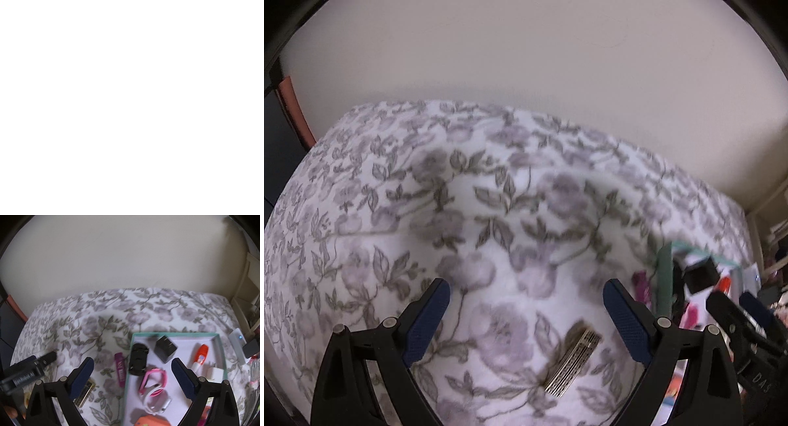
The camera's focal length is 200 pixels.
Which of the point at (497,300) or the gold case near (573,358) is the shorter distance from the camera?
the gold case near (573,358)

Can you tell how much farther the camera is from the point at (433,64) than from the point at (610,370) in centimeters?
about 13.6 centimeters

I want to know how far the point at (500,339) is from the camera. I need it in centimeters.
about 17.9 centimeters

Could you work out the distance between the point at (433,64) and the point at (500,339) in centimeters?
about 51.6 centimeters

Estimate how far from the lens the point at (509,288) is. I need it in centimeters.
about 20.5 centimeters

